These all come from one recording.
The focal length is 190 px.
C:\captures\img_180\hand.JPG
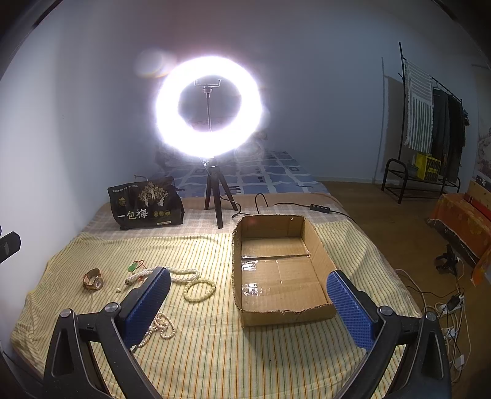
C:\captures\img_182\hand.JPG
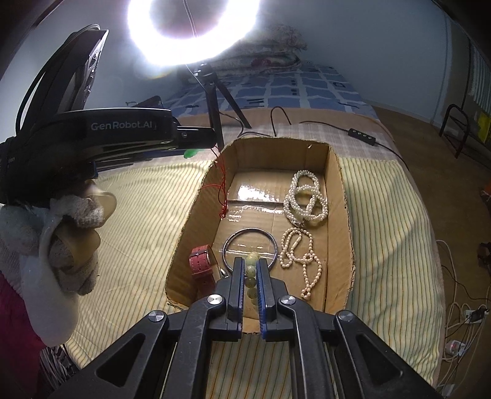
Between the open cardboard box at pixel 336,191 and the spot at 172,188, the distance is 28.8 centimeters.
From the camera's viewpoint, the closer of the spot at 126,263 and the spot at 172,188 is the spot at 126,263.
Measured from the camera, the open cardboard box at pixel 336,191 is 22.8 centimeters away.
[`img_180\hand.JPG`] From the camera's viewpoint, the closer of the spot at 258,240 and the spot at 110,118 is the spot at 258,240.
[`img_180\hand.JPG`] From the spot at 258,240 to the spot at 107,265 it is 40.7 centimeters.
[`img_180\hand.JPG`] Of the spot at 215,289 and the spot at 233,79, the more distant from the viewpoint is the spot at 233,79.
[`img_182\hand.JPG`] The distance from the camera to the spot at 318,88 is 65.5 centimeters.
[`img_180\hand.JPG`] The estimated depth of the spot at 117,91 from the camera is 63.2 centimeters.
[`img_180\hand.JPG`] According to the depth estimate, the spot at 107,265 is 37.3 centimeters from the camera.
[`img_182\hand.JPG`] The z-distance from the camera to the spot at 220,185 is 28.1 centimeters.
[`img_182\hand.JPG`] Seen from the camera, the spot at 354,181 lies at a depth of 28.3 centimeters.
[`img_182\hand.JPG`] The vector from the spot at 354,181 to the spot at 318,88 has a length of 63.3 centimeters.
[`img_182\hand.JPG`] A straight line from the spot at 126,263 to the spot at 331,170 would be 35.7 centimeters long.
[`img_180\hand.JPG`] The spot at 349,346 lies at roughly 21.1 centimeters from the camera.
